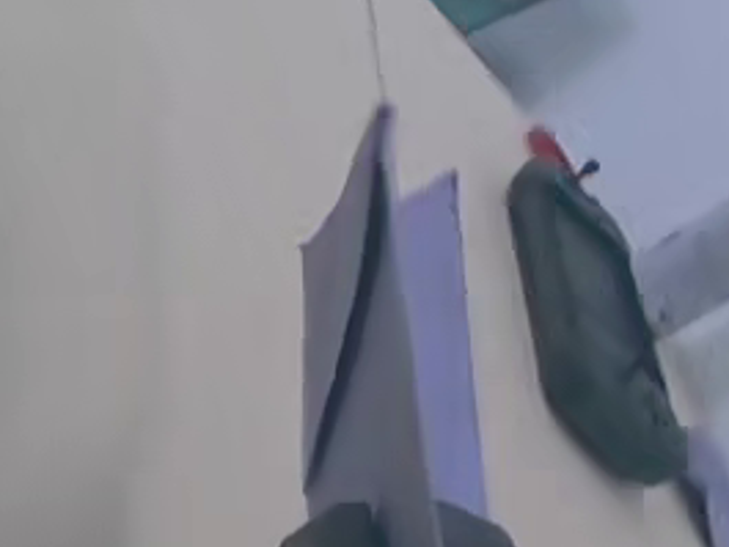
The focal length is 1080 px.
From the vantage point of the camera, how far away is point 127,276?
0.257 m

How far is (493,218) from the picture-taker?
0.572 metres

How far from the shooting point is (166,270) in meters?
0.272

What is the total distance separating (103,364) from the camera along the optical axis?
0.762ft

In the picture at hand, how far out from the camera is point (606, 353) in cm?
54.7

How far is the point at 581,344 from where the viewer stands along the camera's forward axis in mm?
519

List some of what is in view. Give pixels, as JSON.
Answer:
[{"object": "paper", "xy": [372, 355]}]

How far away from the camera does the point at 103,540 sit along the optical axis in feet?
0.668

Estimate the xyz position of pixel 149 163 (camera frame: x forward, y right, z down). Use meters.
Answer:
(0.293, -0.058, -0.029)

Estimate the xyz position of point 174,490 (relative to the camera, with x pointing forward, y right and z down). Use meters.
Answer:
(0.229, -0.041, 0.047)

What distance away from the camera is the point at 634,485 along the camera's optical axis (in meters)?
0.557
